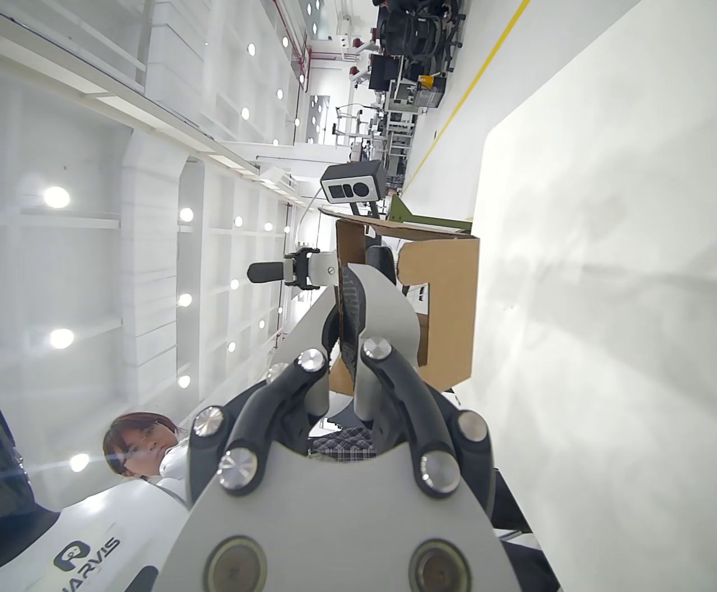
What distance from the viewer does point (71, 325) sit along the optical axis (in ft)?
10.950

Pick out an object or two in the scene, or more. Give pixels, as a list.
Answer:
- carton wall (448, 303)

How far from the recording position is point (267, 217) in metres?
6.970

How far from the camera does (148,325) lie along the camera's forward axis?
4.176 m

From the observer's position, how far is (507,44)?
187.3 centimetres

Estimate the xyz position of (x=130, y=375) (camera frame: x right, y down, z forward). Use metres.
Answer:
(-3.403, 1.467, 4.040)

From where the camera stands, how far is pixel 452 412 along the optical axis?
74 millimetres

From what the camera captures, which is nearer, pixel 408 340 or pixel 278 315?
pixel 408 340

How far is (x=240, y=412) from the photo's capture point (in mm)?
77

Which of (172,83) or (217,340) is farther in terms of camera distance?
(217,340)

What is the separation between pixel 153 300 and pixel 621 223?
5.230m

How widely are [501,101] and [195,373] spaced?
6049 mm

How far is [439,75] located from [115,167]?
477.9 cm

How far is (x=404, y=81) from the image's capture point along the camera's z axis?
3.825 m

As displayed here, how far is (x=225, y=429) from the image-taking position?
7.1 cm

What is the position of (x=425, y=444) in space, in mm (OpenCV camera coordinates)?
(18, 38, 61)

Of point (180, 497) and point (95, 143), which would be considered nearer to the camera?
point (180, 497)

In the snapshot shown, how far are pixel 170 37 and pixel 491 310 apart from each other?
17.984 ft
